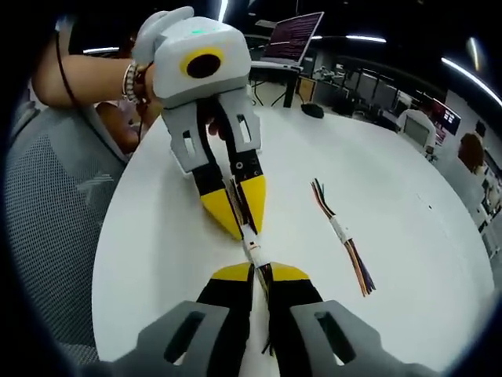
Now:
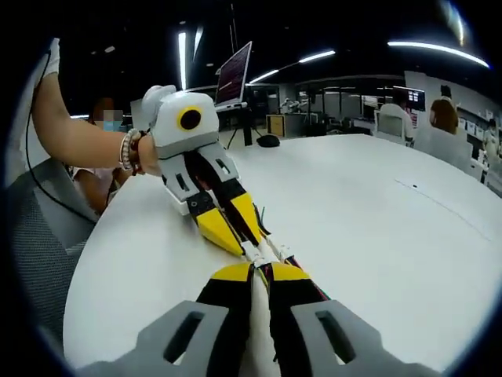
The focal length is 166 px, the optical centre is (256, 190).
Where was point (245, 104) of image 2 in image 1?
[301, 68]
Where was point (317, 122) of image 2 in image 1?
[346, 97]
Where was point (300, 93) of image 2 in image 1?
[337, 65]
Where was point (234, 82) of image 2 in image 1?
[292, 43]
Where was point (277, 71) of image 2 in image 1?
[320, 37]
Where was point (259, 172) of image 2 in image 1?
[309, 143]
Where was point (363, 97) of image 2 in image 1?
[399, 92]
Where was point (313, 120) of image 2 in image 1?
[343, 95]
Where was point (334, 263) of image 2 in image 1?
[370, 249]
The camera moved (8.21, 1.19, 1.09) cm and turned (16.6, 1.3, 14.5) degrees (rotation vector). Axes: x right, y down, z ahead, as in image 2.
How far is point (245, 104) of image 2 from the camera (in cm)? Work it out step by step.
In image 1: (301, 68)
Lens distortion: too large to triangulate
Depth ≈ 48.4 cm
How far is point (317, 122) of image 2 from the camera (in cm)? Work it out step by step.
In image 1: (346, 97)
Lens distortion: too large to triangulate
Depth ≈ 437.6 cm
